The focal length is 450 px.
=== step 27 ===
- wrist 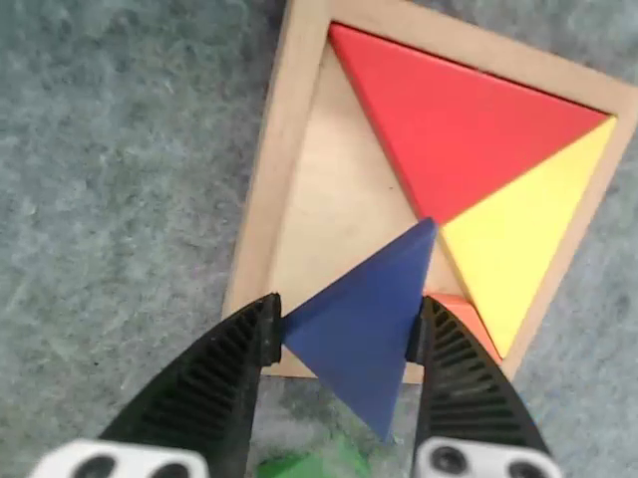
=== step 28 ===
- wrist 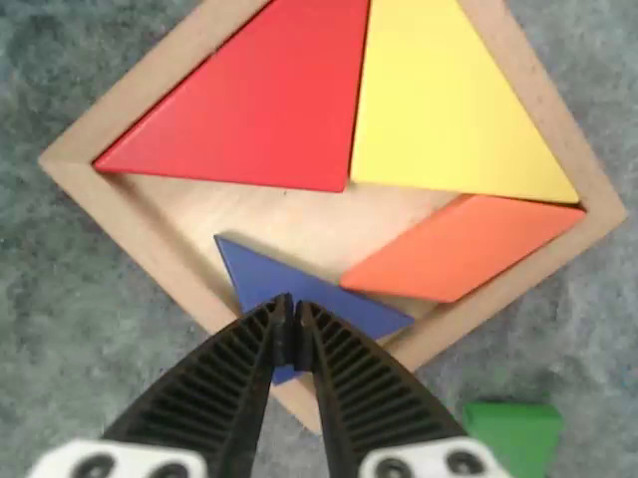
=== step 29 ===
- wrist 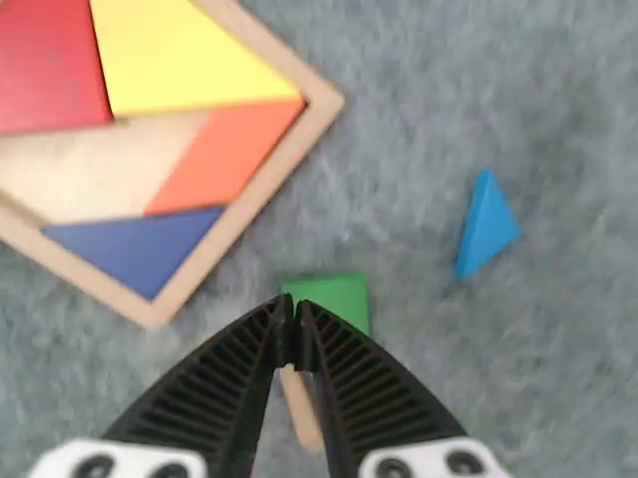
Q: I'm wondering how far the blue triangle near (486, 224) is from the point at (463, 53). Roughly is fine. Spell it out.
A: Seven centimetres.
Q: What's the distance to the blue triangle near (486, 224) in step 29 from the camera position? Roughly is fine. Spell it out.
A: Nineteen centimetres.
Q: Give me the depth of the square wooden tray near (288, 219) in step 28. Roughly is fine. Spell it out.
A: Fourteen centimetres.
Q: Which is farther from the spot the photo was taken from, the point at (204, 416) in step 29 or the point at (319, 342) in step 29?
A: The point at (319, 342) in step 29.
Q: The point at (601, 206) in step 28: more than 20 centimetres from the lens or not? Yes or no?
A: No.
